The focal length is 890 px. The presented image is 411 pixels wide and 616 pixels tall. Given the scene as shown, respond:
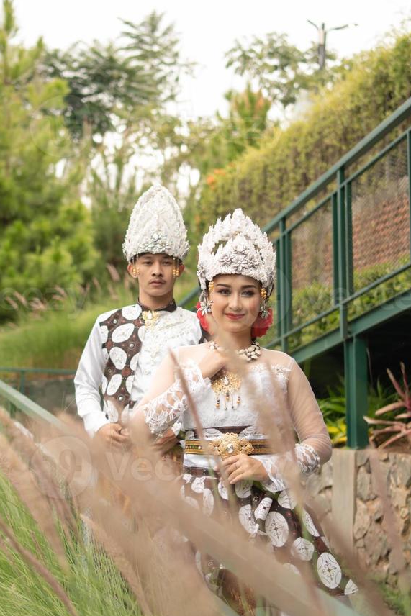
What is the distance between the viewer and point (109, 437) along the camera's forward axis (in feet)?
9.49

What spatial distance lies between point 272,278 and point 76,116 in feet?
113

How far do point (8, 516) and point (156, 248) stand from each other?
130 centimetres

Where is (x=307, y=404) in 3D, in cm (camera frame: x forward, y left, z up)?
(268, -31, -29)

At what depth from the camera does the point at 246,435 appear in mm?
2646

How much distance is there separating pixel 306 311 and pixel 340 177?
51.7 inches

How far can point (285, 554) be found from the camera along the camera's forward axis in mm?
2339

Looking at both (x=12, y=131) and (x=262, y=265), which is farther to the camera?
(x=12, y=131)

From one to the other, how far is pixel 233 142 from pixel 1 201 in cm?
629

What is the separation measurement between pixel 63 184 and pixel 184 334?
14.9 m

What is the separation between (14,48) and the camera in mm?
18204

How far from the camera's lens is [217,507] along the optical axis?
115cm

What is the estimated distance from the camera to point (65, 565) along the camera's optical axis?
1.05m

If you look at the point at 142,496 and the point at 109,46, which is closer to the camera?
the point at 142,496

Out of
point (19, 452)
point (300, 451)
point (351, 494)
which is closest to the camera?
point (19, 452)

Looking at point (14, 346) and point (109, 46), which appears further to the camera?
point (109, 46)

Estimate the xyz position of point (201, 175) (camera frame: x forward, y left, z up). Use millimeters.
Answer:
(21013, 85, 3147)

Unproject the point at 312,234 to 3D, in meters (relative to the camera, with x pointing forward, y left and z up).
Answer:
(7.66, -0.92, 0.64)

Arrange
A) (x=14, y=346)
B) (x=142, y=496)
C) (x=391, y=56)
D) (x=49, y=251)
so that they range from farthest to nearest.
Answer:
(x=49, y=251)
(x=14, y=346)
(x=391, y=56)
(x=142, y=496)

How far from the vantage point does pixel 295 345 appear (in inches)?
302

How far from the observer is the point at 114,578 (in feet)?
5.69

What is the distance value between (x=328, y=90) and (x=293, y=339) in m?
4.12

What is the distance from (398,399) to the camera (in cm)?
658
